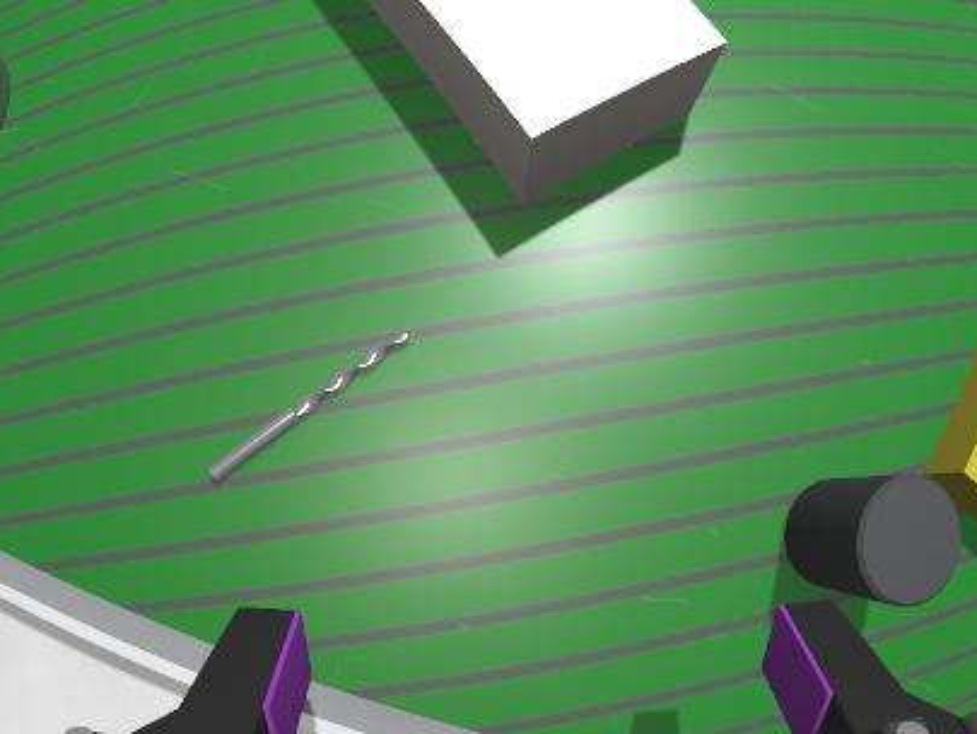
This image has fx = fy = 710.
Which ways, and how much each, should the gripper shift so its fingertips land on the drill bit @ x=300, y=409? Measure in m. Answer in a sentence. Relative to the jaws and in their own frame, the drill bit @ x=300, y=409 is 0.05 m to the left, 0.01 m up and 0.07 m forward.
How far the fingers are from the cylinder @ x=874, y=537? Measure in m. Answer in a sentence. The separation between the fingertips and the cylinder @ x=874, y=537 measures 0.07 m.
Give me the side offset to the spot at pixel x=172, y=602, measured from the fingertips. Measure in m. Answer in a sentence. To line the gripper up with the spot at pixel x=172, y=602, it needs to move 0.09 m to the left.
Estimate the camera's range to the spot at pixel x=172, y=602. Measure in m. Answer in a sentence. From the lens, the spot at pixel x=172, y=602 is about 0.16 m away.
